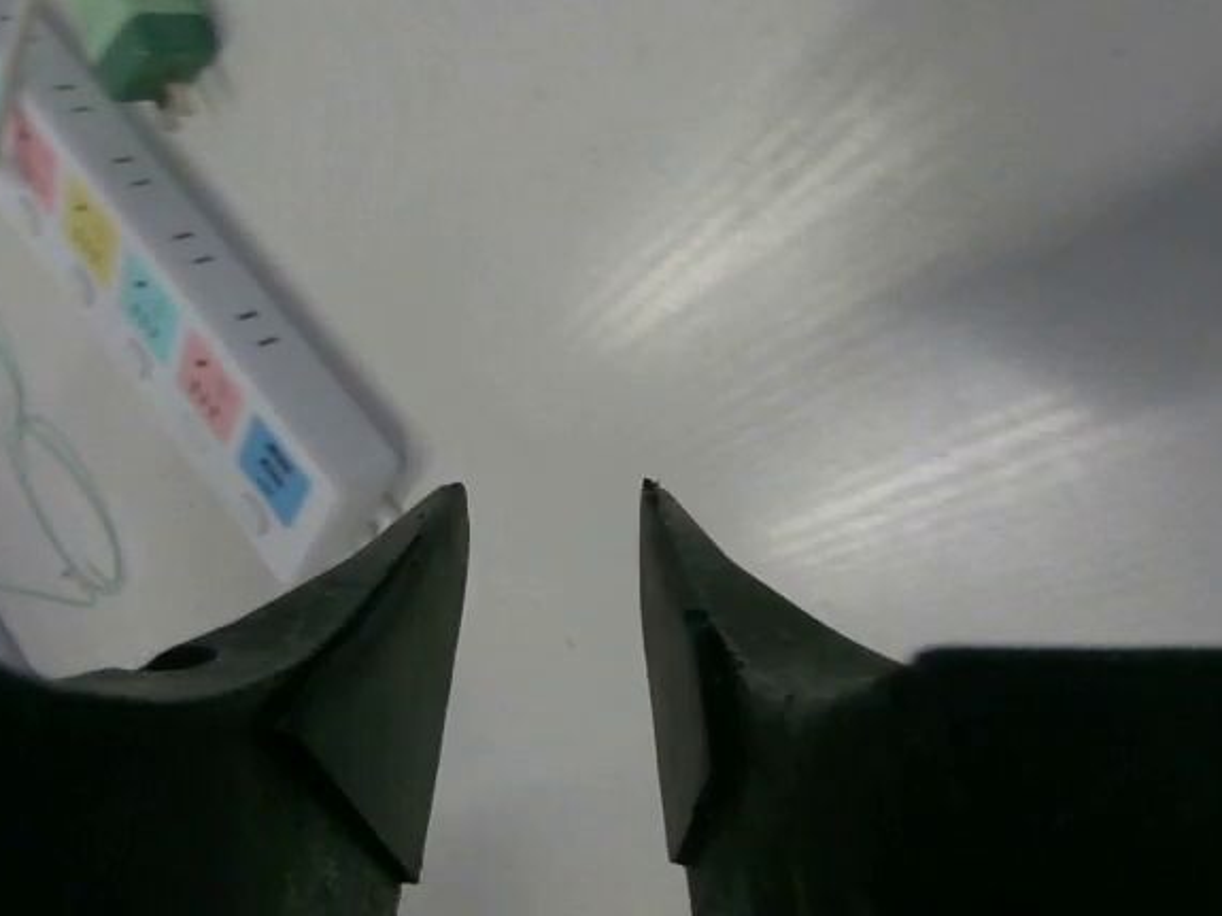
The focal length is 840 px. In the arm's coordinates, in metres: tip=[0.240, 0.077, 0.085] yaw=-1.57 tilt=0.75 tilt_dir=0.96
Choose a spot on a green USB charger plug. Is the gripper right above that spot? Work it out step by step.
Green USB charger plug: at (145, 28)
Spot straight below the gripper: (753, 364)
Gap right in the image ~ -0.211 m
Gap up in the image ~ 0.071 m
Image right, in the arm's axes = (cos(yaw), sin(yaw)) = (cos(-1.57), sin(-1.57)) = (0.001, -1.000)
Image up, in the arm's axes = (-sin(yaw), cos(yaw)) = (1.000, 0.001)
Move = gap right * image right + gap up * image up = -0.211 * (0.001, -1.000) + 0.071 * (1.000, 0.001) = (0.071, 0.211) m
Goal = tip + move = (0.240, 0.077) + (0.071, 0.211) = (0.311, 0.288) m
Distance to move = sqrt(0.071**2 + 0.211**2) = 0.223 m
Lined up (within 0.02 m)? 0.223 >= 0.02, so no
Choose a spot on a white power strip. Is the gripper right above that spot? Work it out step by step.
White power strip: at (281, 443)
Spot straight below the gripper: (753, 364)
Gap right in the image ~ -0.159 m
Gap up in the image ~ -0.061 m
Image right, in the arm's axes = (cos(yaw), sin(yaw)) = (cos(-1.57), sin(-1.57)) = (0.001, -1.000)
Image up, in the arm's axes = (-sin(yaw), cos(yaw)) = (1.000, 0.001)
Move = gap right * image right + gap up * image up = -0.159 * (0.001, -1.000) + (-0.061) * (1.000, 0.001) = (-0.061, 0.159) m
Goal = tip + move = (0.240, 0.077) + (-0.061, 0.159) = (0.179, 0.236) m
Distance to move = sqrt((-0.061)**2 + 0.159**2) = 0.170 m
Lined up (within 0.02 m)? 0.170 >= 0.02, so no
